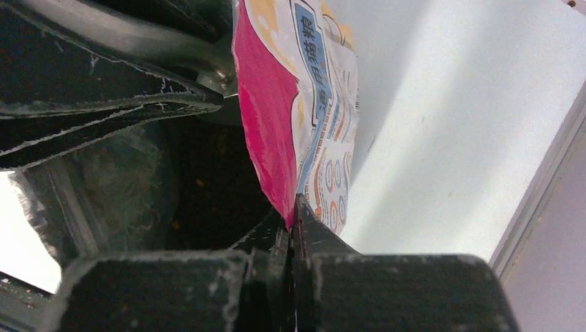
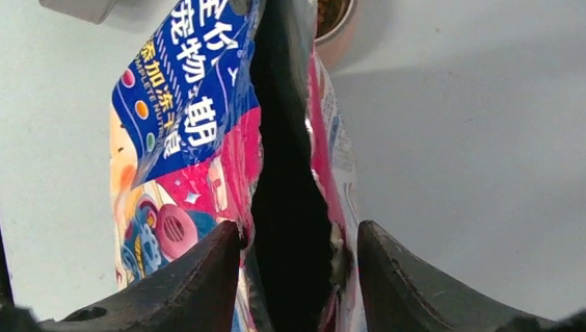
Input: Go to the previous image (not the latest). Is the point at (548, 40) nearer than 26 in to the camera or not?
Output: yes
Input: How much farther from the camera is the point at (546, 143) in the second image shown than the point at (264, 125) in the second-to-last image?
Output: 15.5 in
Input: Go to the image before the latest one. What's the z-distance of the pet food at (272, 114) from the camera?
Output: 4.6 in
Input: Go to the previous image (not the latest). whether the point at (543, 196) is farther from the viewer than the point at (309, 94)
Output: yes
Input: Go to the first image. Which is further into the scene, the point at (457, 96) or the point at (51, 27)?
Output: the point at (457, 96)
